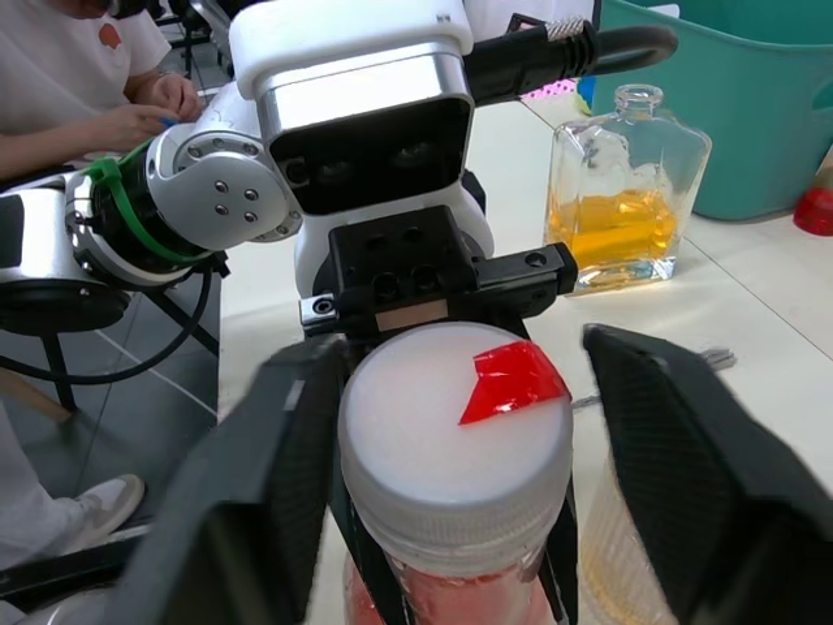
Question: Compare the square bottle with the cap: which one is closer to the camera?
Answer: cap

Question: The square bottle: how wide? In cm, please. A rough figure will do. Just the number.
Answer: 10

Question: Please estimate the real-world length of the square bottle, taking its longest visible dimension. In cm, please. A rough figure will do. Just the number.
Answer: 15

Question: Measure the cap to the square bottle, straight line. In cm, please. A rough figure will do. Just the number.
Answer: 32

